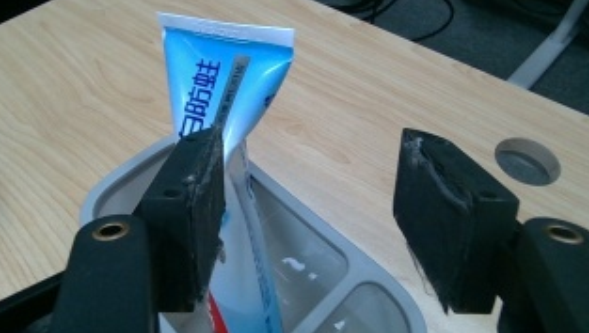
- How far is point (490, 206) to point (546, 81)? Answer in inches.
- 61 inches.
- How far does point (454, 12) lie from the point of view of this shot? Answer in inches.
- 63 inches.
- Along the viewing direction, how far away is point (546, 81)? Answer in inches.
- 54 inches.
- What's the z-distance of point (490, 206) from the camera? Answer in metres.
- 0.07 metres.
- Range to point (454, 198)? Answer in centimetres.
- 8 centimetres.
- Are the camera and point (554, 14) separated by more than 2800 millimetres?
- No.
